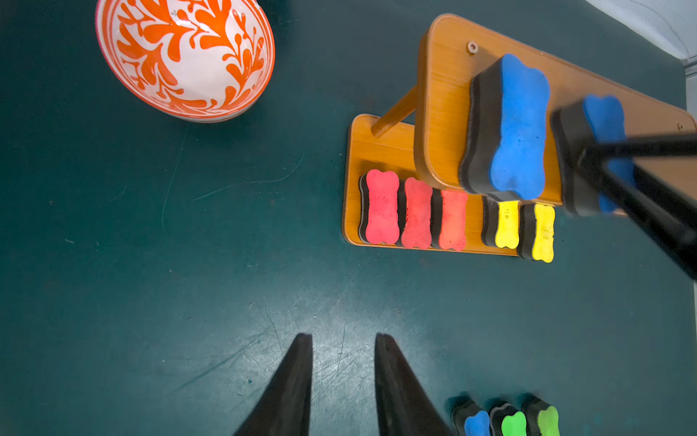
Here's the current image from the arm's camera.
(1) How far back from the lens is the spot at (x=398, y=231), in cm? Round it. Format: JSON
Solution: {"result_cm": 25}
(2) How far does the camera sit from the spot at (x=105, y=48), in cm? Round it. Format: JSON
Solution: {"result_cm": 16}
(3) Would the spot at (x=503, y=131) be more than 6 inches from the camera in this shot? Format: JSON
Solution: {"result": false}
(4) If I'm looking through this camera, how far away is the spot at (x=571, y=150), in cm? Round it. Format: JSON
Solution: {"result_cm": 15}
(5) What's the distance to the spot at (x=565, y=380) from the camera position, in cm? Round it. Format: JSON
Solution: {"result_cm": 35}
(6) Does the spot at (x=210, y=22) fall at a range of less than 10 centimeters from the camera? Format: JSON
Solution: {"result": false}
